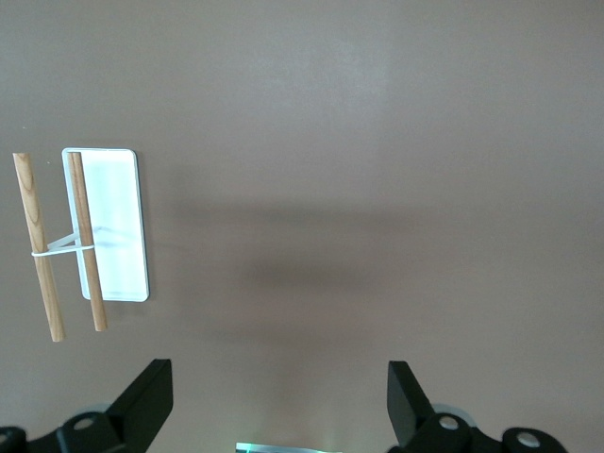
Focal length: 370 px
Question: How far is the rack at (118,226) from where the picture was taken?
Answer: 55.8 cm

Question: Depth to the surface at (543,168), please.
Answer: 51.7 cm

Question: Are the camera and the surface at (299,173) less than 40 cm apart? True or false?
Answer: false

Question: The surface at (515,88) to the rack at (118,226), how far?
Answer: 60.5 cm

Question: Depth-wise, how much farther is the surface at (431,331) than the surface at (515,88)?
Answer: 10.0 cm

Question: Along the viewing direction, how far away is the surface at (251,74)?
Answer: 49.7 cm

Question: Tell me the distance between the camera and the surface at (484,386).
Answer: 61.4 cm

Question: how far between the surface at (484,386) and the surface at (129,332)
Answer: 60.5 cm

